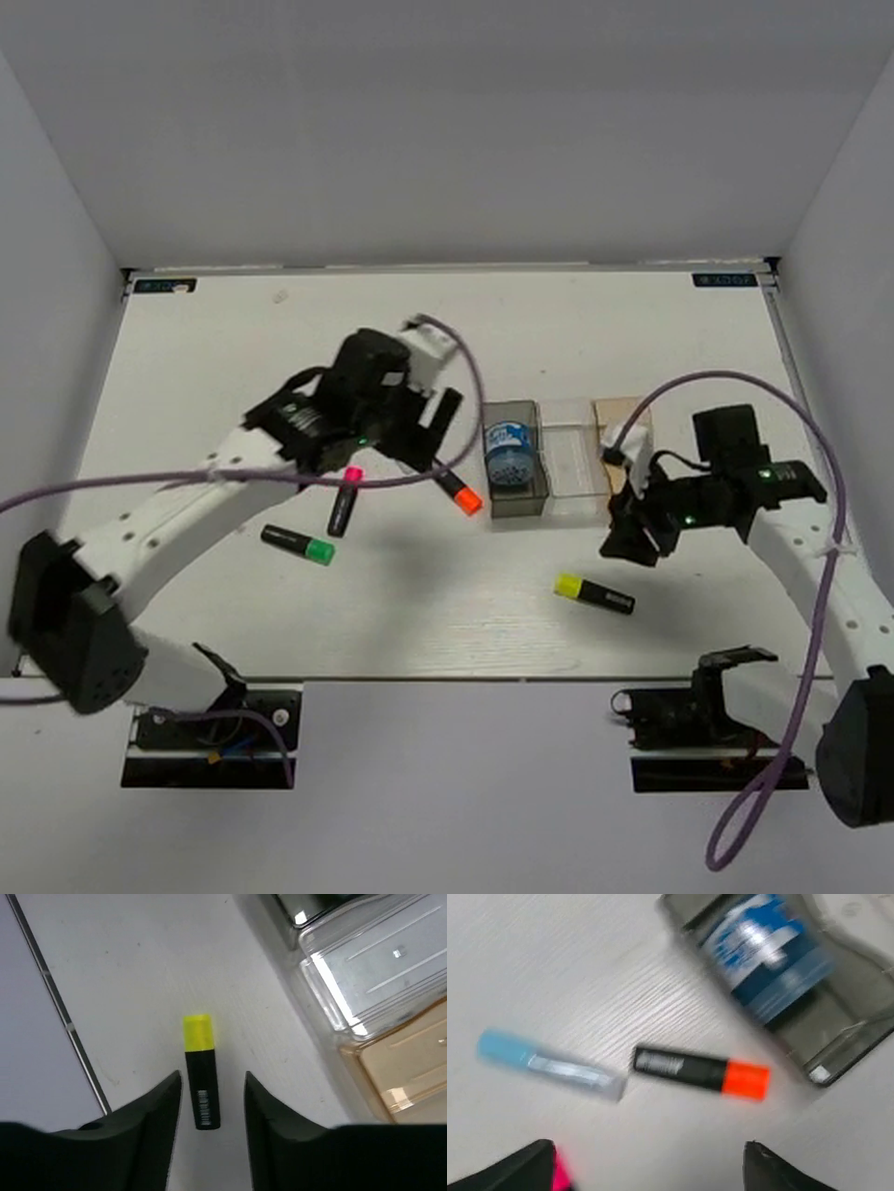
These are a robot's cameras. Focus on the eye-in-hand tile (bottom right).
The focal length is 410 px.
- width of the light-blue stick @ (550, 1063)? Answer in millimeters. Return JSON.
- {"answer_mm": 22}
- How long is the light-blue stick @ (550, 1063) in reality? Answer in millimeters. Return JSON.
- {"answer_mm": 124}
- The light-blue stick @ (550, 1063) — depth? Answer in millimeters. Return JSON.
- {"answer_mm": 322}
